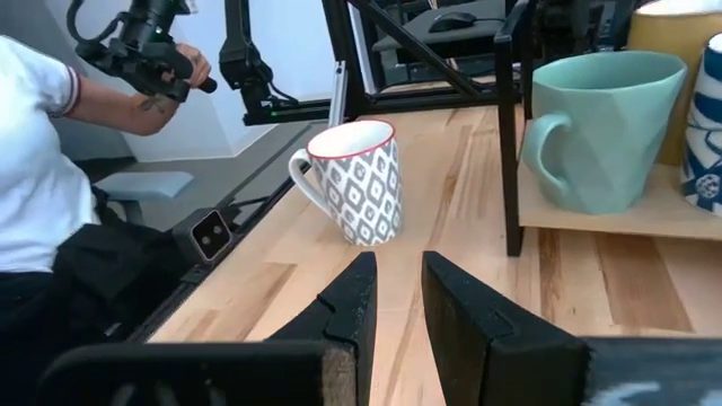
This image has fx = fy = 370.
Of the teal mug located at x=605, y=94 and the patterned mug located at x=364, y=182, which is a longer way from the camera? The patterned mug, I'd say.
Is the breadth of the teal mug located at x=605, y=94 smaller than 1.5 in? no
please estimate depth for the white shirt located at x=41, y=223 Roughly 0.576 m.
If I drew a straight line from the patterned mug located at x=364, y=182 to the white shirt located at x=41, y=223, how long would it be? I get 0.575 m.
